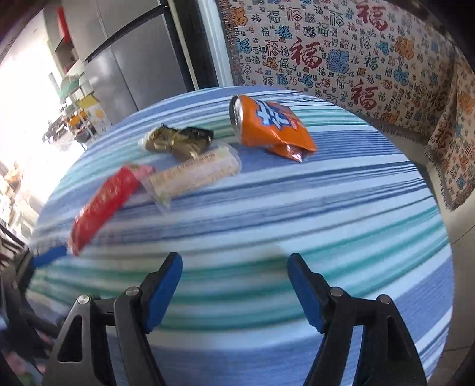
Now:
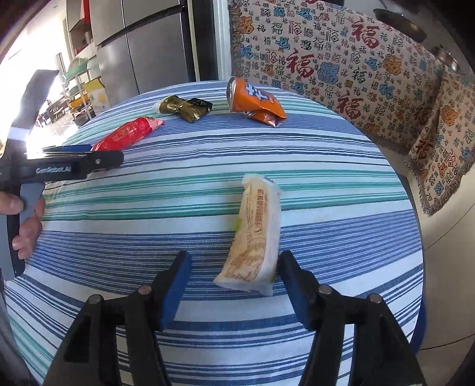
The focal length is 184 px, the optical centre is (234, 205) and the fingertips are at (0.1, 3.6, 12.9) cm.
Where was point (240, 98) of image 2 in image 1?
[251, 129]
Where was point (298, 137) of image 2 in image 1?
[331, 175]
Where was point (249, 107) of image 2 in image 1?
[266, 141]
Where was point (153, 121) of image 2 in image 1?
[140, 170]
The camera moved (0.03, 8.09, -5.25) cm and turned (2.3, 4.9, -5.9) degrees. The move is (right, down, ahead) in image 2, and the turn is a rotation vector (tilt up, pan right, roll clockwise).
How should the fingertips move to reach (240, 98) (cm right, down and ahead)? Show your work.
Match in image 1: (251, 129)
Lens distortion: too large to triangulate
Depth ≈ 21.1 cm
Right of the camera ≈ 0.8 cm
Down from the camera ≈ -14.0 cm
From the fingertips = (right, down, depth) - fingertips = (0.8, -14.0, 21.1) - (0.1, 3.6, 12.9) = (0.7, -17.6, 8.2) cm
Would closing now pinch that exact spot? no
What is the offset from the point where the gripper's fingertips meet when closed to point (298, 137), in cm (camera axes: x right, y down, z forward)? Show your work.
Match in image 1: (331, 175)
Lens distortion: too large to triangulate
Depth ≈ 22.9 cm
Right of the camera ≈ 8.7 cm
Down from the camera ≈ -9.3 cm
From the fingertips = (right, down, depth) - fingertips = (8.7, -9.3, 22.9) - (0.1, 3.6, 12.9) = (8.6, -12.9, 10.0) cm
Would closing now pinch that exact spot? no
